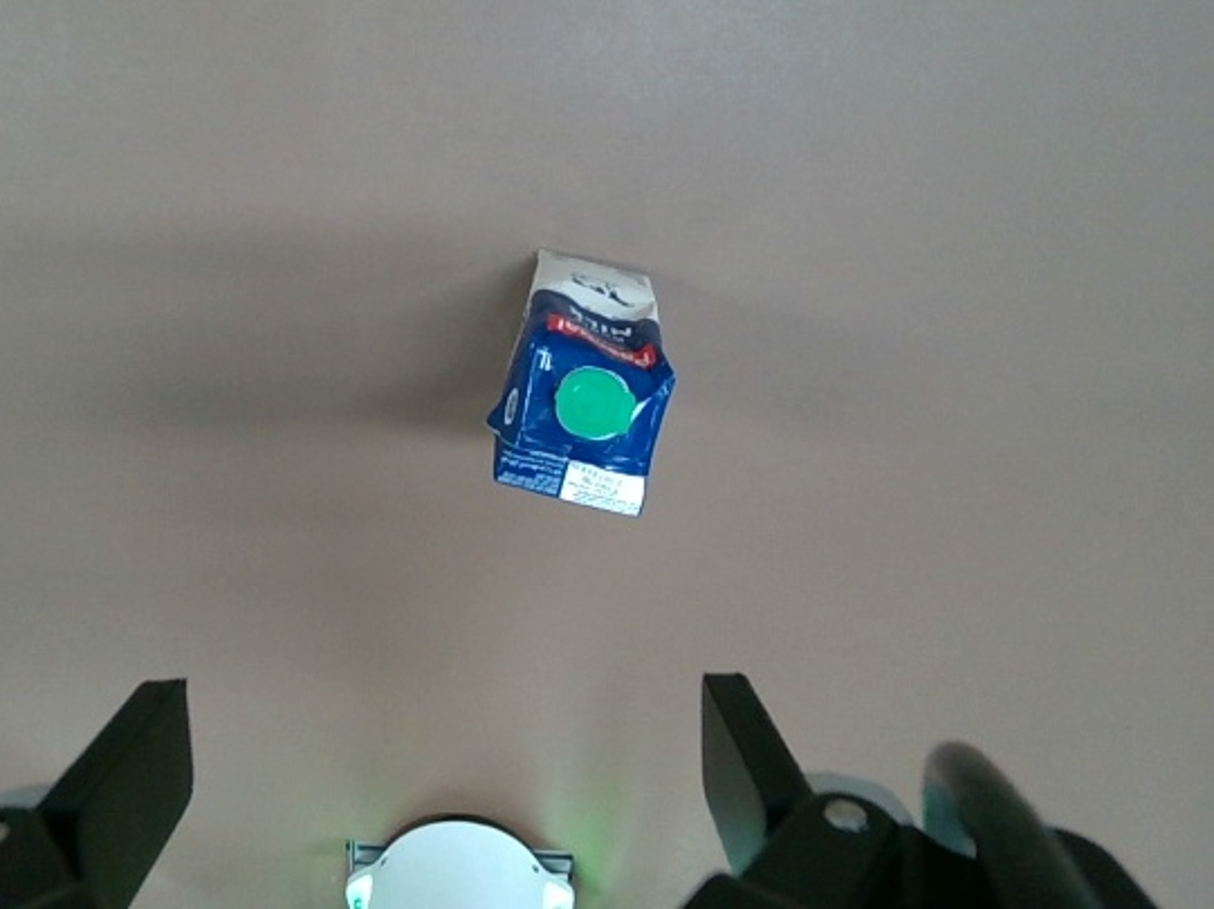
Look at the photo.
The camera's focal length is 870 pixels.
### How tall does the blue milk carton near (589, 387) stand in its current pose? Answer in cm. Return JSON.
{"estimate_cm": 20.8}

